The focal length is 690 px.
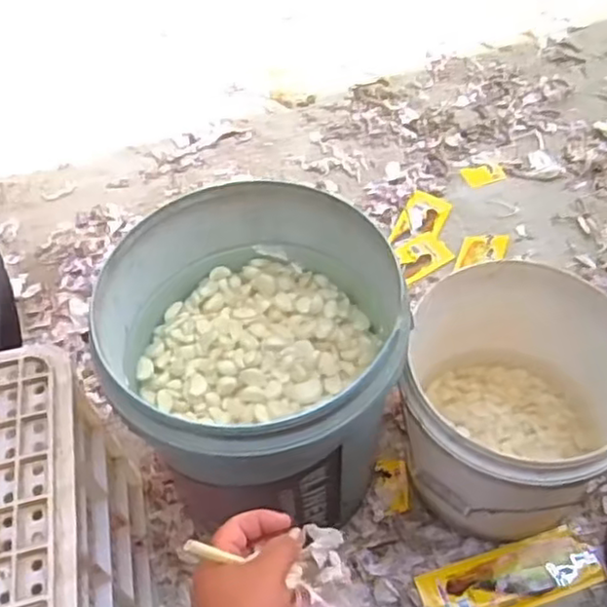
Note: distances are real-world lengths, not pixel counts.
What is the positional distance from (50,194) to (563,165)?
0.97 meters

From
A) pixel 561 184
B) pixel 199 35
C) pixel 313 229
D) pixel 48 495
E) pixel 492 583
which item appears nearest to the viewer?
pixel 48 495

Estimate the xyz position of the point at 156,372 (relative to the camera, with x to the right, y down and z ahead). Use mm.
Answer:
(-161, 75, 768)

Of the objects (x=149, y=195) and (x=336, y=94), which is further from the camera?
(x=336, y=94)

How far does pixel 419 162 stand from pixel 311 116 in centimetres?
26.2

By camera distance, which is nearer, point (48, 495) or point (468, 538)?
point (48, 495)

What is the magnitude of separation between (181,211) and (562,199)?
78.9 cm

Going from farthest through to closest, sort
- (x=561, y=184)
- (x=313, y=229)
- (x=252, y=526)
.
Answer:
(x=561, y=184)
(x=313, y=229)
(x=252, y=526)

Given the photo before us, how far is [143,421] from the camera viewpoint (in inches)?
23.88

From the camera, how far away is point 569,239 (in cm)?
117.4

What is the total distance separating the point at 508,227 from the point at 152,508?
0.75 m

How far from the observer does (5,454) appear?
0.65 metres

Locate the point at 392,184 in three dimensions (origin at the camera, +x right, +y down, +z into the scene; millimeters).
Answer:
(163, -218, 1252)

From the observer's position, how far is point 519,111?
4.608 feet

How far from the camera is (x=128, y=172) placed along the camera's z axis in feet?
4.29

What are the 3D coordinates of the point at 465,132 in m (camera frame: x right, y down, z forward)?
(0.322, -0.342, 1.350)

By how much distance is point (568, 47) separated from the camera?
61.99 inches

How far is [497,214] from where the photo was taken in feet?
4.01

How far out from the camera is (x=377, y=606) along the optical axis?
2.646 ft

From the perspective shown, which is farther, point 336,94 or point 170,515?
point 336,94

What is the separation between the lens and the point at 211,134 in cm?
138.3

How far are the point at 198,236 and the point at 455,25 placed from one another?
1.15 metres

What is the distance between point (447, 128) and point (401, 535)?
2.709 ft
